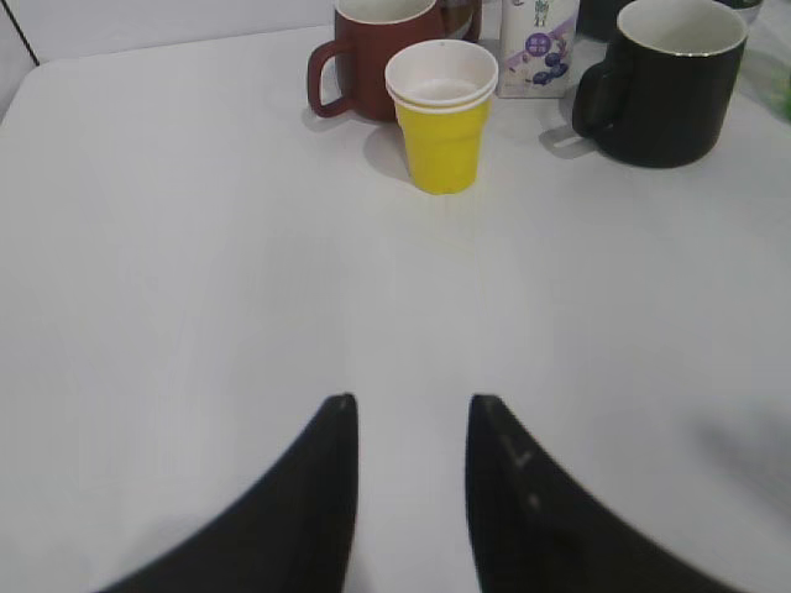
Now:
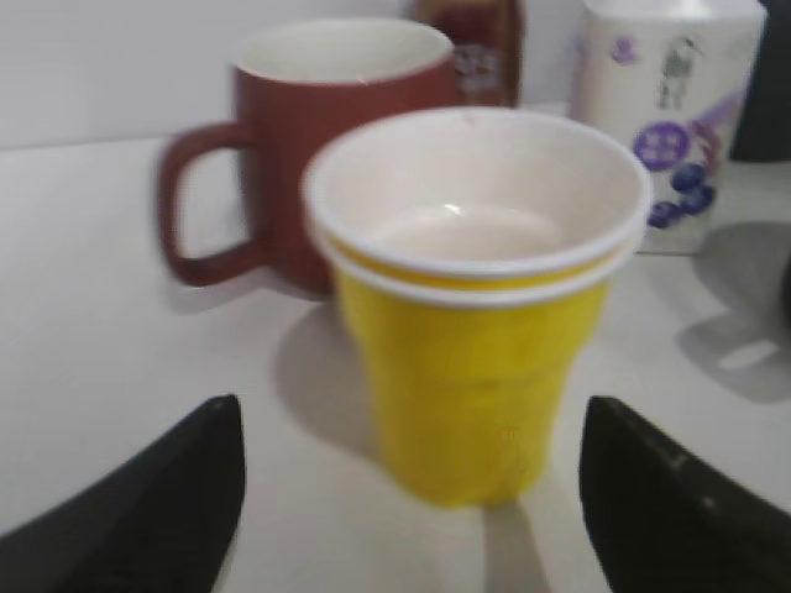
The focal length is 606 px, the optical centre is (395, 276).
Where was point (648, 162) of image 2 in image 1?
[532, 52]
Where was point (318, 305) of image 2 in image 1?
[379, 127]
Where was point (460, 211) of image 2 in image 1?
[438, 81]
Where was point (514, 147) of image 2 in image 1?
[460, 54]
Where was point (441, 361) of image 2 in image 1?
[431, 132]
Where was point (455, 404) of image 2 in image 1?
[436, 148]
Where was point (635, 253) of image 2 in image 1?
[529, 97]
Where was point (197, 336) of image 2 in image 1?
[326, 141]
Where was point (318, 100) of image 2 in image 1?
[380, 31]
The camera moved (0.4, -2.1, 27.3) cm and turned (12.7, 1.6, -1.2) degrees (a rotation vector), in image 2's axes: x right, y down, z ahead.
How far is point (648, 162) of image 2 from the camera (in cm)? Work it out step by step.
In image 1: (532, 52)
Lens distortion: small
Without the rotation = (532, 52) rotated by (-12.7, -1.6, 1.2) degrees = (511, 199)
Disparity in x = 511 − 648 = -137 px
Pixels from centre = 511 − 395 = 116 px
Depth = (focal length × move right − pixels from centre × move ahead) ÷ disparity = (606 × 0.4 − 116 × 27.3) ÷ (-137) = (242.4 − 3166.8) ÷ (-137) = -2924.4 ÷ (-137) = 21.3 cm
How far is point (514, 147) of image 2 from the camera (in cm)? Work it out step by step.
In image 1: (460, 54)
Lens distortion: small
Without the rotation = (460, 54) rotated by (-12.7, -1.6, 1.2) degrees = (443, 199)
Disparity in x = 443 − 514 = -71 px
Pixels from centre = 443 − 395 = 48 px
Depth = (focal length × move right − pixels from centre × move ahead) ÷ disparity = (606 × 0.4 − 48 × 27.3) ÷ (-71) = (242.4 − 1310.4) ÷ (-71) = -1068 ÷ (-71) = 15.0 cm
